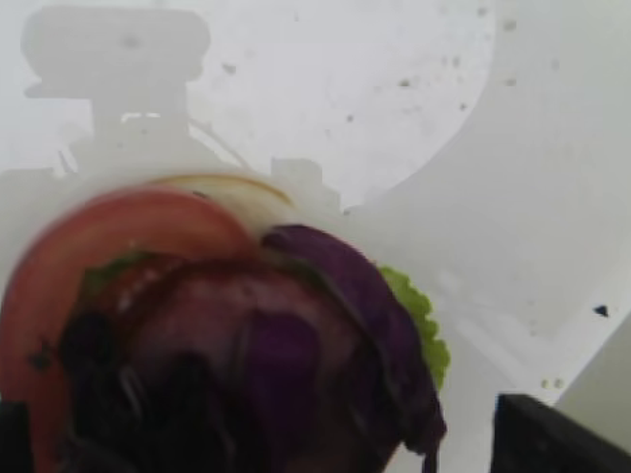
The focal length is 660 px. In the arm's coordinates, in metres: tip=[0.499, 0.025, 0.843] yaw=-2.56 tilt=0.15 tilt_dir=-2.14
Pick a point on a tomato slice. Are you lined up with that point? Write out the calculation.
Tomato slice: pixel (154, 218)
Spot straight below the gripper: (257, 420)
Gap right in the image ~ -0.019 m
Gap up in the image ~ 0.037 m
Image right, in the arm's axes = (cos(yaw), sin(yaw)) = (cos(-2.56), sin(-2.56)) = (-0.836, -0.549)
Image up, in the arm's axes = (-sin(yaw), cos(yaw)) = (0.549, -0.836)
Move = gap right * image right + gap up * image up = -0.019 * (-0.836, -0.549) + 0.037 * (0.549, -0.836) = (0.036, -0.021) m
New position = tip + move = (0.499, 0.025) + (0.036, -0.021) = (0.535, 0.004) m
Length of the move = sqrt(0.036**2 + (-0.021)**2) = 0.042 m
Lined up (within 0.02 m)? 0.042 >= 0.02, so no
